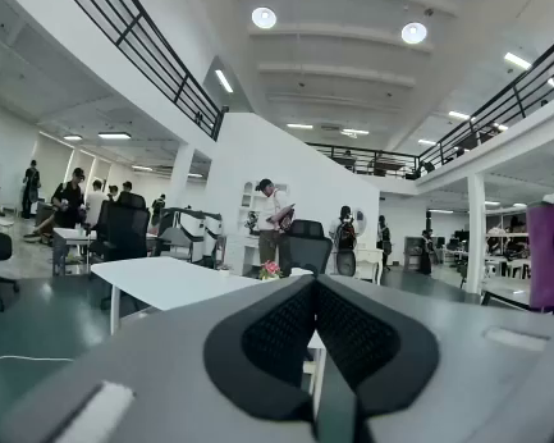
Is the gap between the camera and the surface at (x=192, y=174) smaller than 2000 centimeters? yep
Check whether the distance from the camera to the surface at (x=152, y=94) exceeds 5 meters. nope
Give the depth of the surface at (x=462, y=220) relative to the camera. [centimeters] 504.3 centimeters
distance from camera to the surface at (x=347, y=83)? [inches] 204.7 inches
